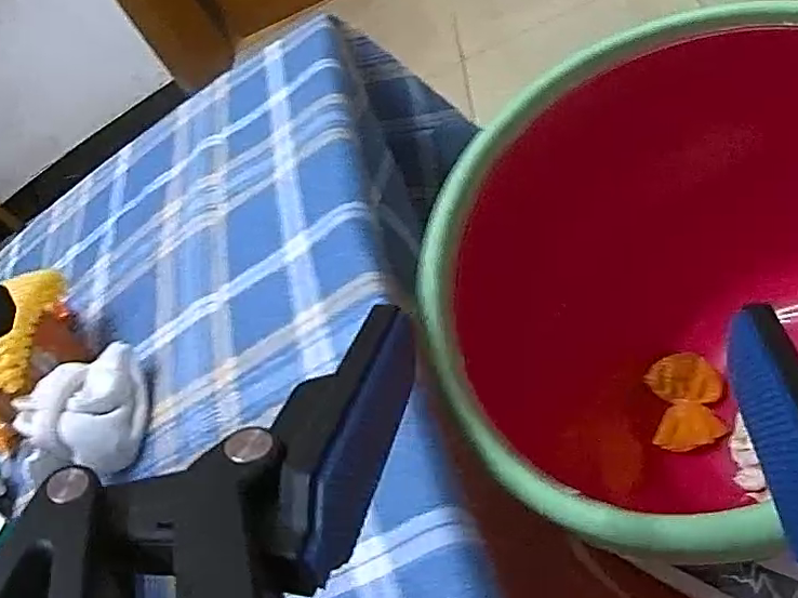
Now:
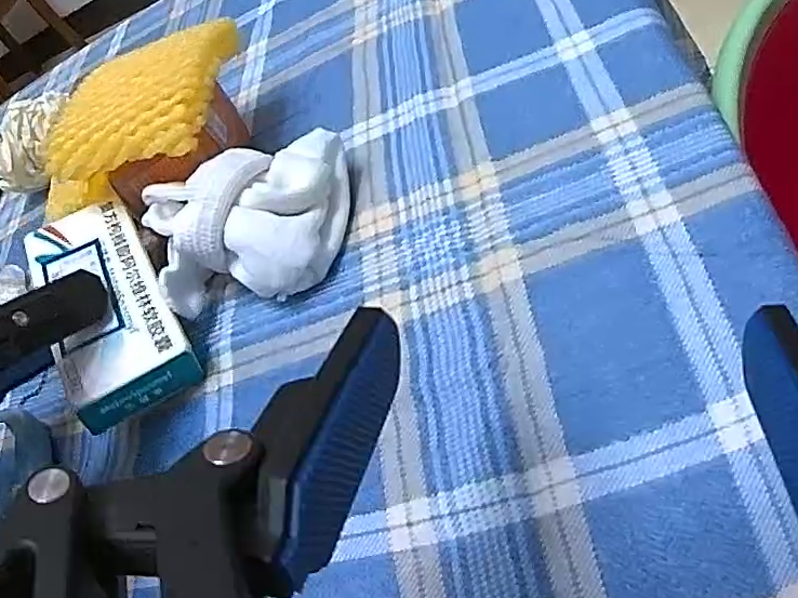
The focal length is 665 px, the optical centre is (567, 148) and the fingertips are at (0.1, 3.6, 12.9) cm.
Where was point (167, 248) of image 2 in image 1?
[26, 446]
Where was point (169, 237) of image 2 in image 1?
[27, 437]
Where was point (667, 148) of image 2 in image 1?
[341, 335]
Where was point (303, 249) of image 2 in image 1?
[112, 439]
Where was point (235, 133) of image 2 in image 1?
[66, 353]
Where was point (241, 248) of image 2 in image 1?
[72, 442]
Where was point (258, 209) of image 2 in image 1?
[80, 412]
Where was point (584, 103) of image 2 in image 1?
[295, 300]
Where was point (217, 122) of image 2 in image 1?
[43, 356]
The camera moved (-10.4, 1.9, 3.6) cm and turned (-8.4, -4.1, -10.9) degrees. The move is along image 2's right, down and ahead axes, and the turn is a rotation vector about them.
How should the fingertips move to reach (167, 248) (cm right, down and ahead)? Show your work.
Match in image 1: (26, 446)
Lens distortion: too large to triangulate
Estimated depth ≈ 21.5 cm
Right of the camera ≈ -15.1 cm
Down from the camera ≈ 3.8 cm
Offset = (right, down, depth) − fingertips = (-15.1, 3.8, 21.5) − (0.1, 3.6, 12.9) = (-15.2, 0.2, 8.6) cm
Would closing now pinch that exact spot? no
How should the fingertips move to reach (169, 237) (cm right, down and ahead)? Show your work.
Match in image 1: (27, 437)
Lens distortion: too large to triangulate
Estimated depth ≈ 20.1 cm
Right of the camera ≈ -14.0 cm
Down from the camera ≈ 3.1 cm
Offset = (right, down, depth) − fingertips = (-14.0, 3.1, 20.1) − (0.1, 3.6, 12.9) = (-14.1, -0.5, 7.2) cm
Would closing now pinch that exact spot? no
